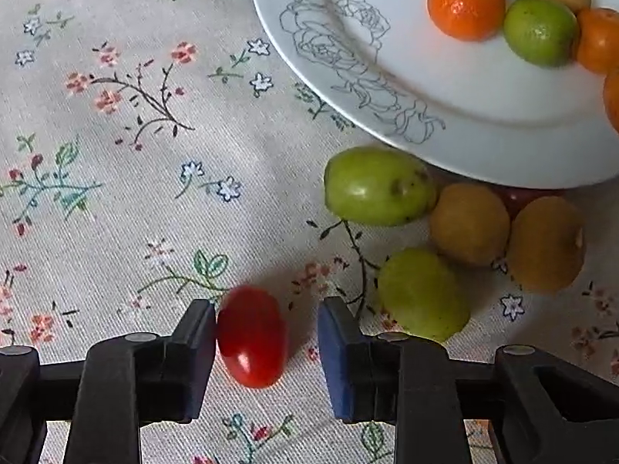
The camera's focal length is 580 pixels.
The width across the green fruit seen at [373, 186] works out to 0.025m.
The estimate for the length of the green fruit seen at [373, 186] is 0.036m.
